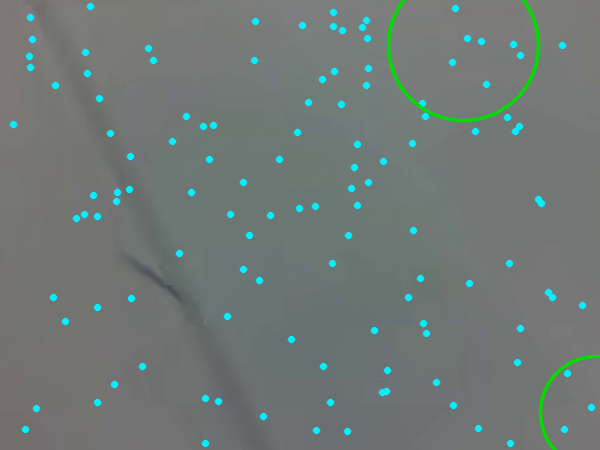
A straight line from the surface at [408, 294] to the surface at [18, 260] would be twenty-one centimetres long.
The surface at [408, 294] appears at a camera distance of forty centimetres.
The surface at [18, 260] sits forty centimetres from the camera.
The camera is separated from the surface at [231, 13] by forty-four centimetres.
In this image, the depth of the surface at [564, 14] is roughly forty-five centimetres.
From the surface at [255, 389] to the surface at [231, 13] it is twenty-one centimetres.
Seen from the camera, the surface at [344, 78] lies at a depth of forty-three centimetres.
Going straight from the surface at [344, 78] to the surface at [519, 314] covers sixteen centimetres.
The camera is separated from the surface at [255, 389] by thirty-nine centimetres.
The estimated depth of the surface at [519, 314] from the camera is thirty-nine centimetres.
